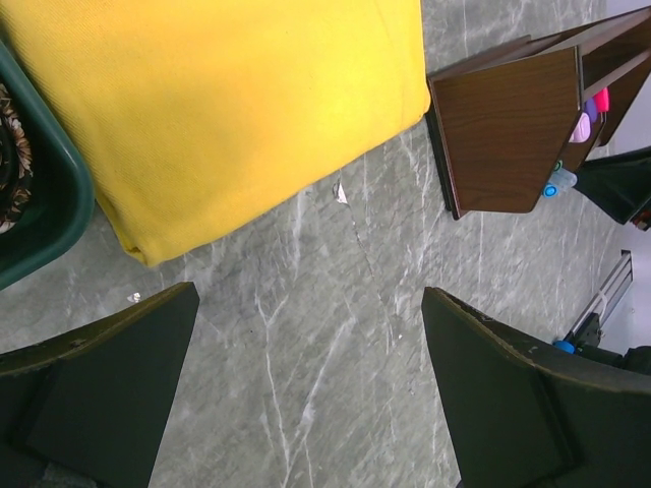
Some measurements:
Input: Fingertips to the dark brown wooden desk organiser at (x=502, y=116): how far? Tell me briefly.
Output: Around 26.5 cm, I'd say.
